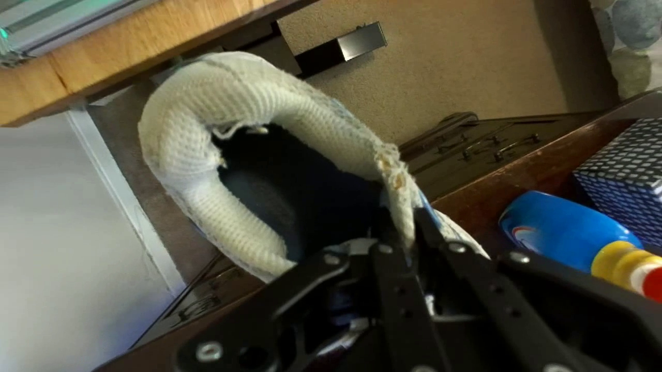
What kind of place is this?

A room in a home

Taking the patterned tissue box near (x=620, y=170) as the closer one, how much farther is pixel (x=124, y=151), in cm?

86

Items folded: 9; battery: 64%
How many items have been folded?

9 items

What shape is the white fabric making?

It curves round in a loop with a dark opening.

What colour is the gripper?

Black

